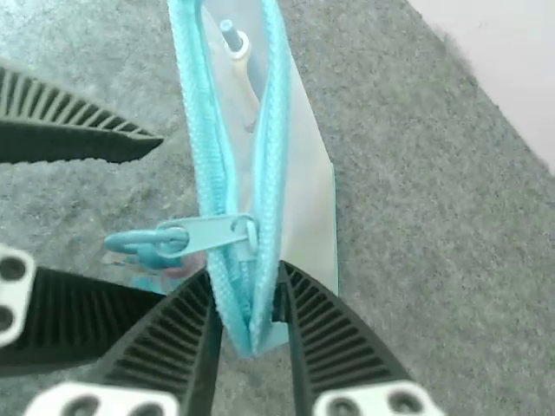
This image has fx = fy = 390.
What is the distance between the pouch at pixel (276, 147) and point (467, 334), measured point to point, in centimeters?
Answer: Approximately 29 cm
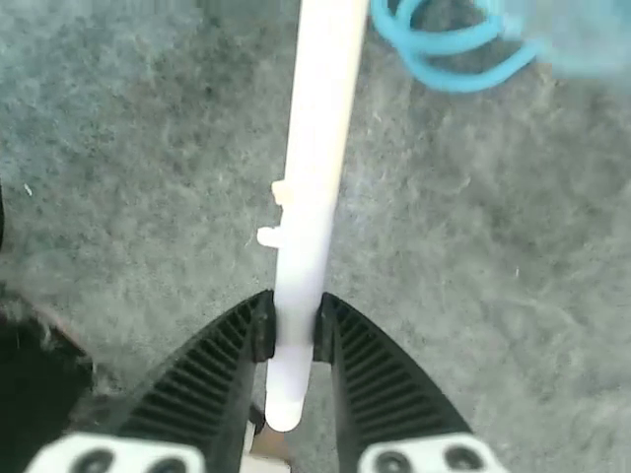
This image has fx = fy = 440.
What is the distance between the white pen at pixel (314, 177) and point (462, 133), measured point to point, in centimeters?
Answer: Approximately 9 cm
